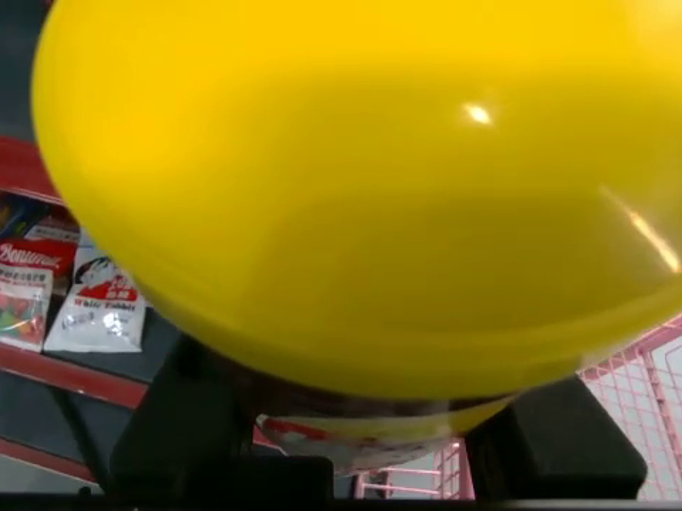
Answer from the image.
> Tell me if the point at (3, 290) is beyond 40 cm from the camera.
Yes.
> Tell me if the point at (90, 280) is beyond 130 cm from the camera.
No.
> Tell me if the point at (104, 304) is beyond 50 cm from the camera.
Yes.
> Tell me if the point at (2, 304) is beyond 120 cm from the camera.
No.
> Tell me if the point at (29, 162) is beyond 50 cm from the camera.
No.
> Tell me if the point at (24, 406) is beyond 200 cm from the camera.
No.
